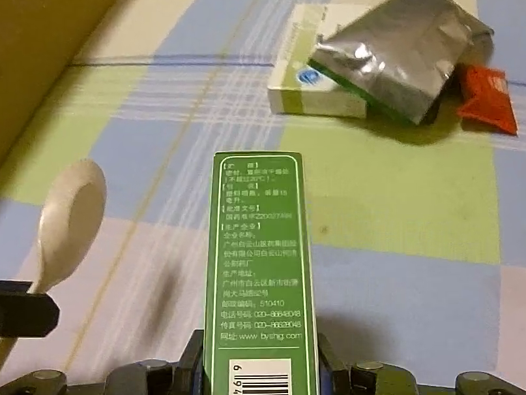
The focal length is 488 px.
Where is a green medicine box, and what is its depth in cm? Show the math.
Pixel: (260, 271)
Edge pixels: (205, 316), (315, 314)
Size in the image = sqrt((315 - 205)**2 + (316 - 314)**2) = 110 px
Actual size ~ 2.6 cm
Depth = focal length * actual size / size in the image = 488 * 2.6 / 110 = 11.5 cm
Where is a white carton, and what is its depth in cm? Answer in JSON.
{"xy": [313, 82], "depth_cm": 32.9}
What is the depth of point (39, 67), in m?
0.401
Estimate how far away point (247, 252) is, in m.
0.125
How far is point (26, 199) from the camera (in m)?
0.339
